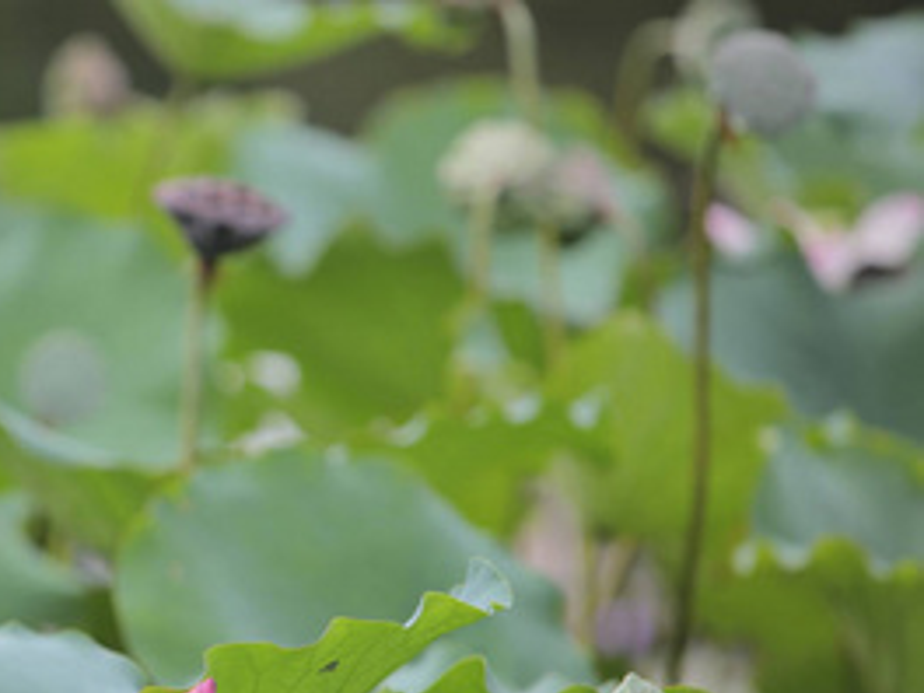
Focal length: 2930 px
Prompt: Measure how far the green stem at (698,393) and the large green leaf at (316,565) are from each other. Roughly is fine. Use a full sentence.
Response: The actual distance between the green stem at (698,393) and the large green leaf at (316,565) is close to 1 ft.

